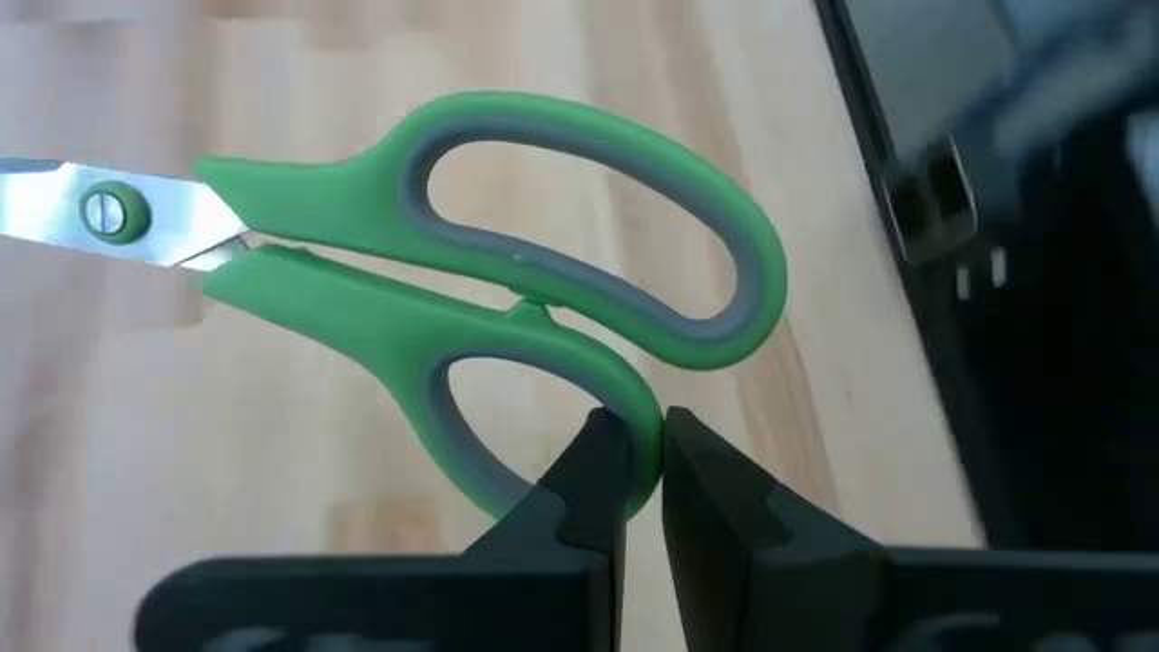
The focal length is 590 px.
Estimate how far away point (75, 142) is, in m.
0.253
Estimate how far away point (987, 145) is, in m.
0.318
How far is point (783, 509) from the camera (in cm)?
6.7
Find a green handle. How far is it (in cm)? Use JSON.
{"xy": [352, 205], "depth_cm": 9.7}
